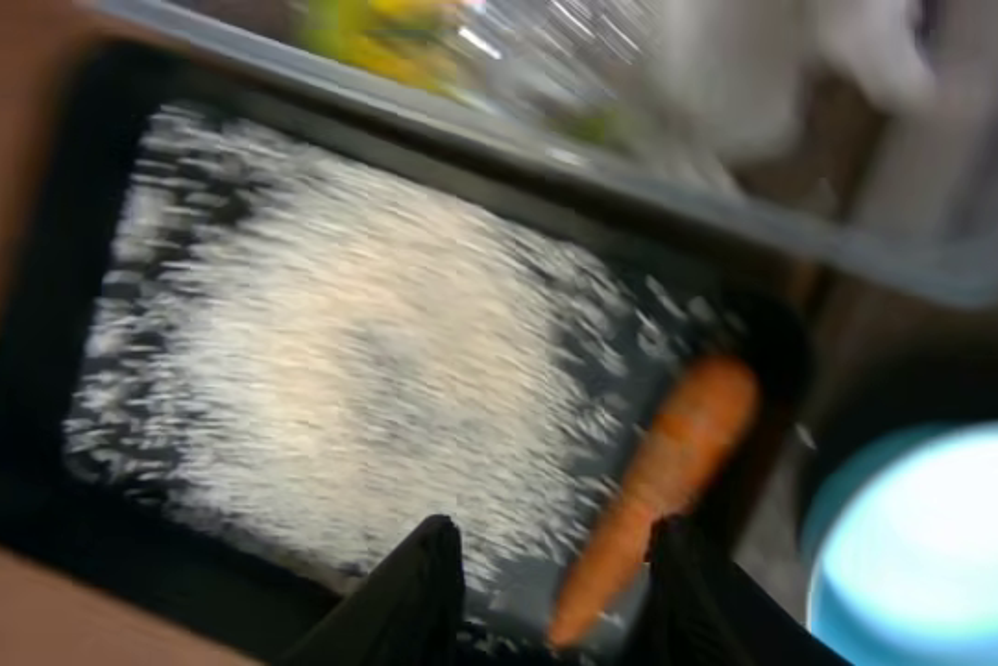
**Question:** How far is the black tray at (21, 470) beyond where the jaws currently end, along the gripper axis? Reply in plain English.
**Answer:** The fingertips would draw even with the black tray at (21, 470) after a forward move of 121mm.

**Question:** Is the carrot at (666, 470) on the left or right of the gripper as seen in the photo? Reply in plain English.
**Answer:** The lateral correction needed for the carrot at (666, 470) is to the right.

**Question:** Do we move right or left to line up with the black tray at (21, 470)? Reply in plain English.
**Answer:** To line up with the black tray at (21, 470), the gripper must shift left.

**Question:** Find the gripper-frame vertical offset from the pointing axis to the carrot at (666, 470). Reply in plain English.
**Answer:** For the arm to point straight at the carrot at (666, 470), its up/down shift in the gripper's own frame is 62mm down.

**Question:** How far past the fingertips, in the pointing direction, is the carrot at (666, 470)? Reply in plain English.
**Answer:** Projected onto the approach axis, the distance from the fingertips to the carrot at (666, 470) comes to 96mm.

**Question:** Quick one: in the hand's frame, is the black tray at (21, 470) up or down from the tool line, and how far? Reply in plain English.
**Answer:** The TCP, moving up or down in the gripper's own frame to center on the black tray at (21, 470), needs to go 84mm down.

